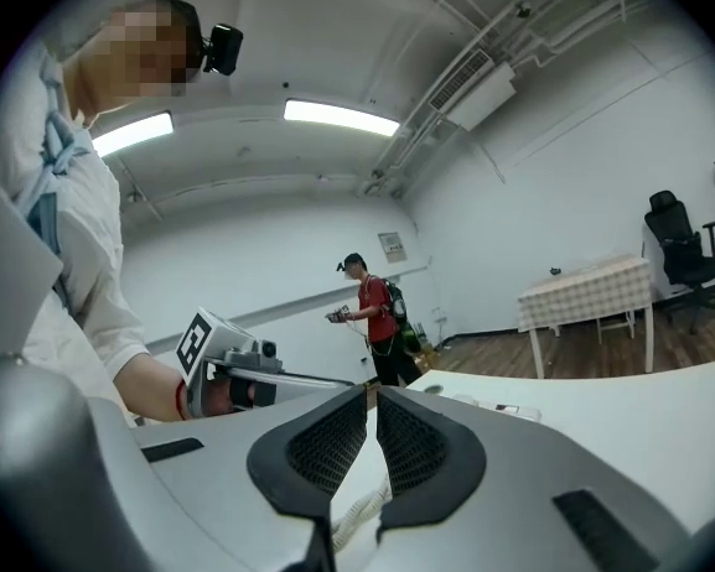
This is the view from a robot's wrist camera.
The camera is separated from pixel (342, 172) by 2.39 m.
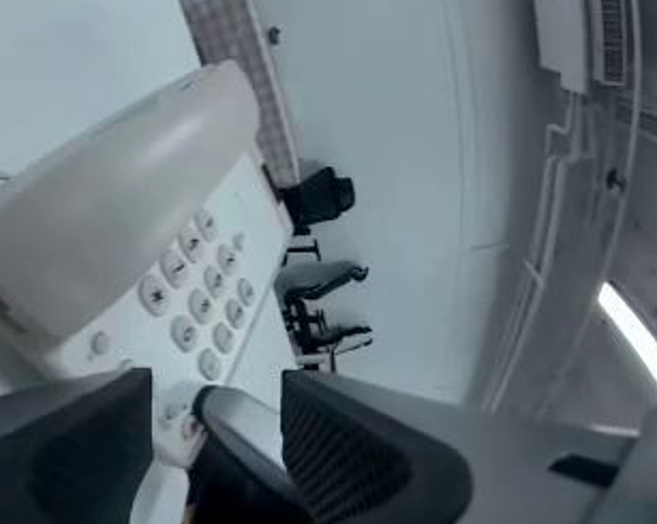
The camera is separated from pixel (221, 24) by 1.09 m.
